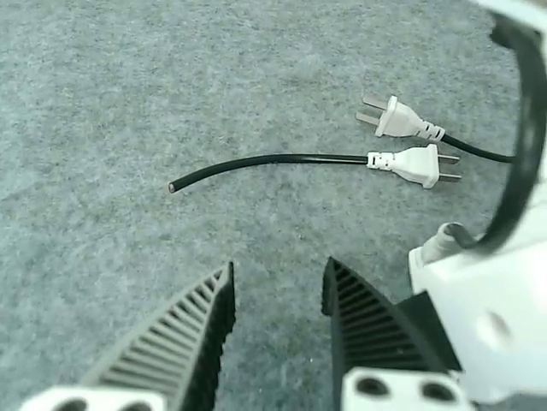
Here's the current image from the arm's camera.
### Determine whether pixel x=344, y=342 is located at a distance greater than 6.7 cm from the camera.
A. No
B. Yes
B. Yes

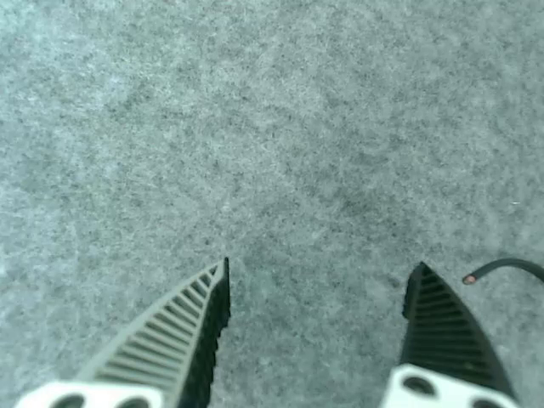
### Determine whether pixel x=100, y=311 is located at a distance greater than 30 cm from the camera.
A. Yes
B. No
B. No

